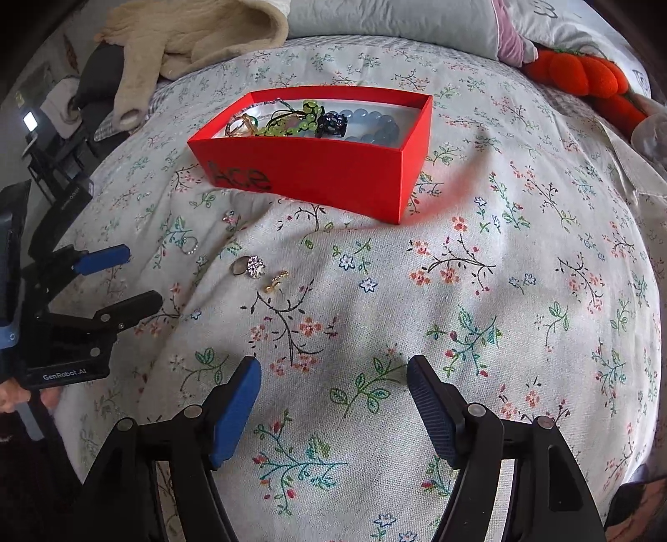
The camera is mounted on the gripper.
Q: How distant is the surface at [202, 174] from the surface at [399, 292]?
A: Close to 22.8 cm.
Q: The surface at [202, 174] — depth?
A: It's roughly 22.2 cm from the lens.
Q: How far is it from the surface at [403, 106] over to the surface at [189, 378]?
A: Just about 23.6 cm.
